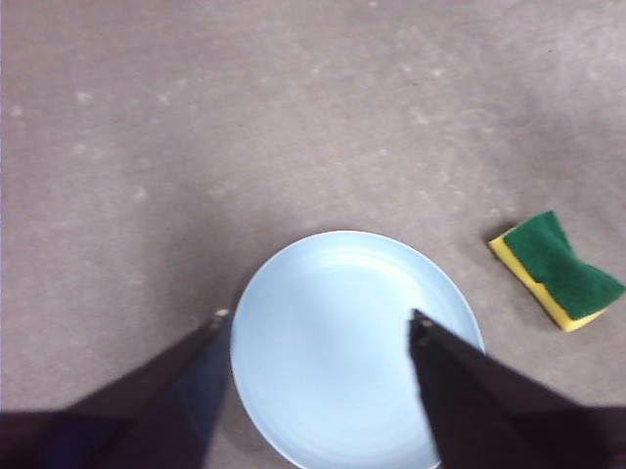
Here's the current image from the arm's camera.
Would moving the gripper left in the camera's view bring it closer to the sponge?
no

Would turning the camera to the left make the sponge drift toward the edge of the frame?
yes

